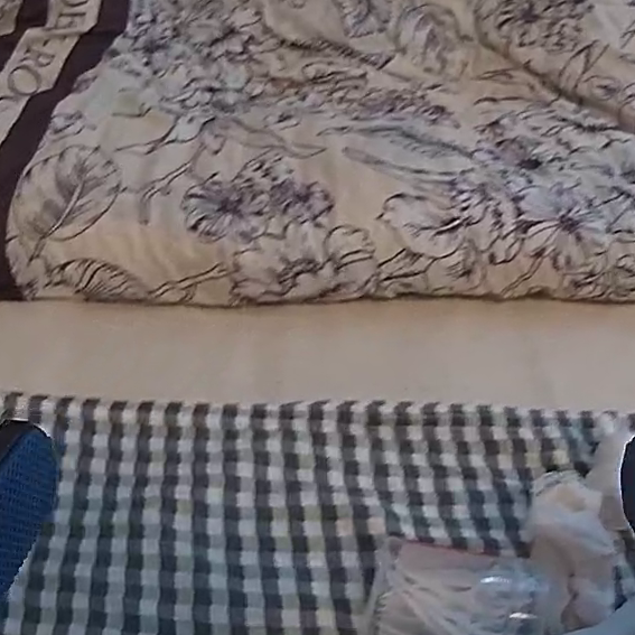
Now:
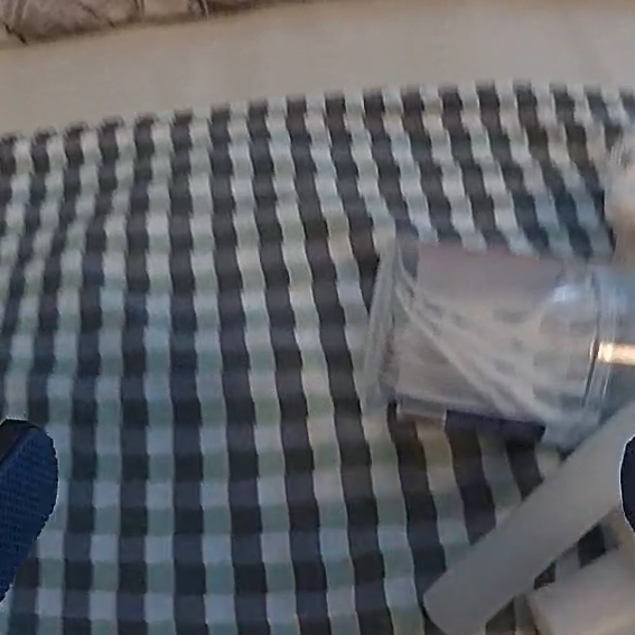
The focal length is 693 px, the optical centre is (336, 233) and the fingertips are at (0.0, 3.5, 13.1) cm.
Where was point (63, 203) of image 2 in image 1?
[137, 465]
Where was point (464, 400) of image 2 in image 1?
out of view
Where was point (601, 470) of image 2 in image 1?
out of view
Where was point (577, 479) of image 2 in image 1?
out of view
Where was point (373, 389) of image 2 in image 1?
[367, 628]
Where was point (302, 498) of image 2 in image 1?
out of view
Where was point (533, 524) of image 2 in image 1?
out of view
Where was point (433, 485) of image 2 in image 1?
out of view
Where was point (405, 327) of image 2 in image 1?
[389, 591]
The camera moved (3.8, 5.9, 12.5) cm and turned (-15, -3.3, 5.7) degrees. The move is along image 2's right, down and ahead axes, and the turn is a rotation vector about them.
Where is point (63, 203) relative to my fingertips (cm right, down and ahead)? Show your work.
Match in image 1: (137, 465)
Lens distortion: noticeable, but triangulation still works here
With the camera's turn undone = (137, 465) rotated by (15, 3.3, -5.7) degrees = (203, 289)
Parallax in x = 203 − 63 = 140 px
Pixels from centre = 203 − 336 = -133 px
Depth = (focal length × move right − pixels from centre × move ahead) ÷ parallax = (693 × 3.8 − (-133) × 12.5) ÷ 140 = (2633.4 − (-1662.5)) ÷ 140 = 4295.9 ÷ 140 = 30.7 cm
Right of the camera ≈ -12.8 cm
Down from the camera ≈ -1.4 cm
From the fingertips = (right, down, depth) − fingertips = (-12.8, -1.4, 30.7) − (0.0, 3.5, 13.1) = (-12.8, -4.9, 17.6) cm
Between the fingers? no
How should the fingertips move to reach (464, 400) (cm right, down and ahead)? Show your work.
Match in image 1: out of view, so can't triangulate
Estimated depth ≈ 20.3 cm
Right of the camera ≈ 3.9 cm
Down from the camera ≈ 5.0 cm
From the fingertips = (right, down, depth) − fingertips = (3.9, 5.0, 20.3) − (0.0, 3.5, 13.1) = (3.9, 1.5, 7.2) cm
Between the fingers? no
